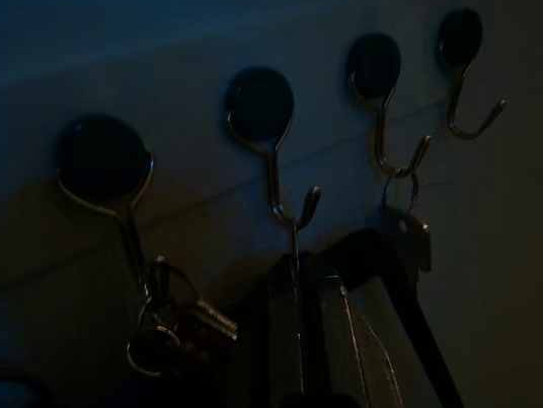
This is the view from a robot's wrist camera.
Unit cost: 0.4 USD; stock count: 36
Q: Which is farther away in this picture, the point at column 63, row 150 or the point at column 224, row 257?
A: the point at column 224, row 257
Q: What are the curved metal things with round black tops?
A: Wall hooks
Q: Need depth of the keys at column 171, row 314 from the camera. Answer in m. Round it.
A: approximately 0.10 meters
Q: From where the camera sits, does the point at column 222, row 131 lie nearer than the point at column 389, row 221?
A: yep
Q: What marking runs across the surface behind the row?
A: A thin, dark diagonal line runs across it.
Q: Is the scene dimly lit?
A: Yes, it's quite dark
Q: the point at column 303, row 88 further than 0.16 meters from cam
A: nope
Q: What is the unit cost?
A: 0.4 USD
